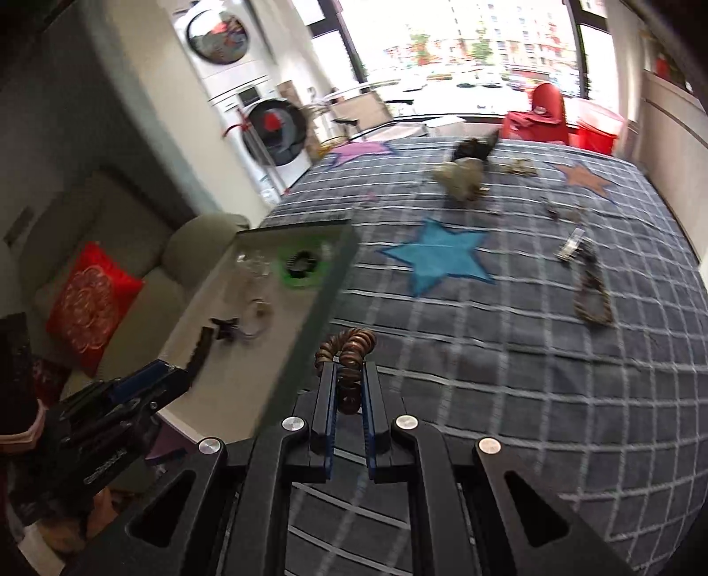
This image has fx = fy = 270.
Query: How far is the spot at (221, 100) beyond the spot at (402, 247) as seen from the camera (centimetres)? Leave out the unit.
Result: 84.8
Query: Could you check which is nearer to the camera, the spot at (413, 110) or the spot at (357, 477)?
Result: spot at (357, 477)
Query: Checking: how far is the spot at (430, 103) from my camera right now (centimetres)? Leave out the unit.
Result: 164.4
